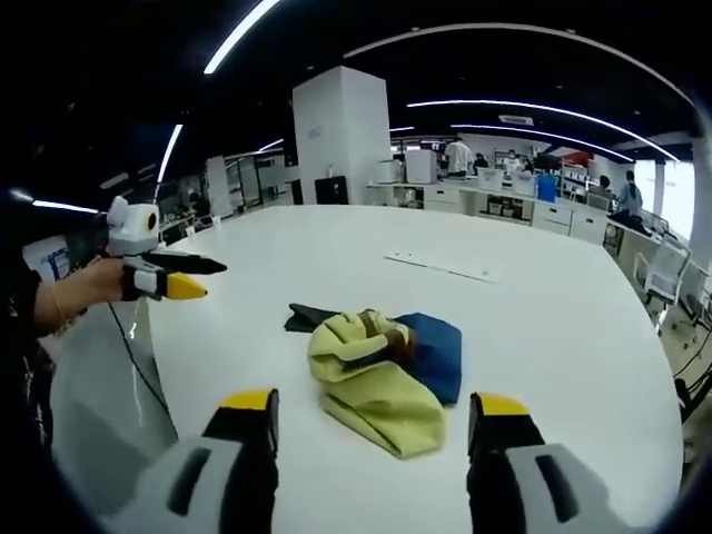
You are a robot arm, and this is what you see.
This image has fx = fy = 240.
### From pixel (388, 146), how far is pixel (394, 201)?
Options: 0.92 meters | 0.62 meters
0.92 meters

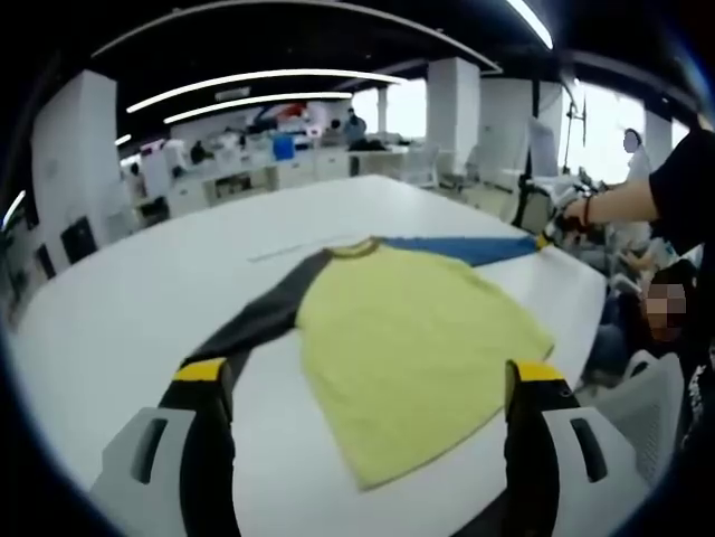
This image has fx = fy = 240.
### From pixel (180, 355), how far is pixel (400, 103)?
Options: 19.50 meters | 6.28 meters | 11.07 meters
6.28 meters

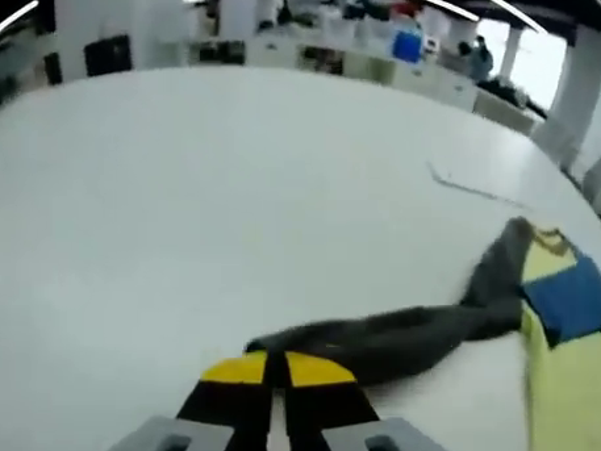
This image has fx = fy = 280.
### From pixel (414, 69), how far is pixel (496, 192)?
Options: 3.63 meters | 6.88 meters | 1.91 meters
1.91 meters

